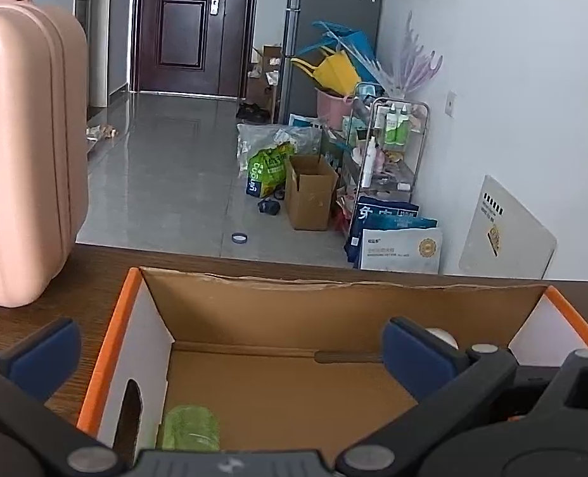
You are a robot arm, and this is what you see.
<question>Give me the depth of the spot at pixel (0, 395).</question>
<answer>The distance from the camera to the spot at pixel (0, 395) comes out to 0.07 meters.</answer>
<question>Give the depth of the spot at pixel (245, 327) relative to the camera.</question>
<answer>The distance from the camera to the spot at pixel (245, 327) comes out to 0.34 meters.</answer>
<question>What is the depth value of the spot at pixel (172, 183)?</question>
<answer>The depth of the spot at pixel (172, 183) is 2.57 meters.</answer>
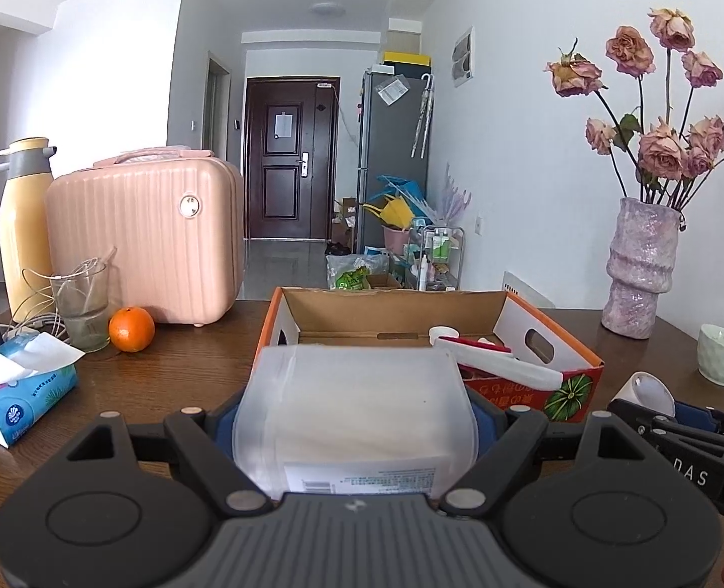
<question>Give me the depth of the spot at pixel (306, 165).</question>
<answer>The distance from the camera to the spot at pixel (306, 165) comes out to 4.53 meters.</answer>
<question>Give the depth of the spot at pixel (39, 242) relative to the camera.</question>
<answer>The distance from the camera to the spot at pixel (39, 242) comes out to 0.43 meters.</answer>
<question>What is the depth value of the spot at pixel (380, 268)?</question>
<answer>The depth of the spot at pixel (380, 268) is 2.77 meters.</answer>
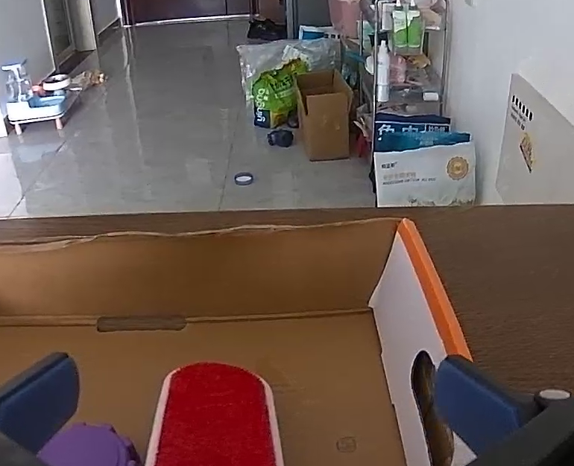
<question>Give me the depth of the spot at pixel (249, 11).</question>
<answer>The distance from the camera to the spot at pixel (249, 11) comes out to 4.30 meters.</answer>
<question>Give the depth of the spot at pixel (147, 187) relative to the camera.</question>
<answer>The distance from the camera to the spot at pixel (147, 187) comes out to 2.10 meters.</answer>
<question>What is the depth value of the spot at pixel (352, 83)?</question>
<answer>The depth of the spot at pixel (352, 83) is 2.24 meters.</answer>
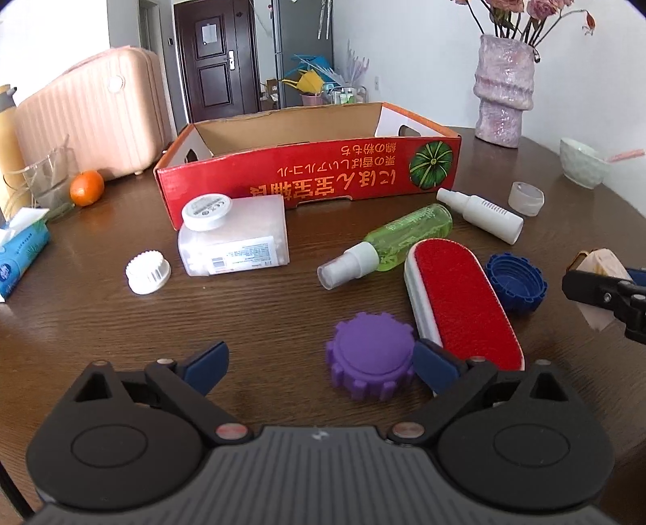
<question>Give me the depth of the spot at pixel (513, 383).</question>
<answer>The distance from the camera to the spot at pixel (513, 383) comes out to 0.08 meters.</answer>
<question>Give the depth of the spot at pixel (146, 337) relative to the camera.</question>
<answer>The distance from the camera to the spot at pixel (146, 337) comes out to 0.19 meters.</answer>
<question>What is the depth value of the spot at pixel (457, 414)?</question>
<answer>The depth of the spot at pixel (457, 414) is 0.06 meters.</answer>
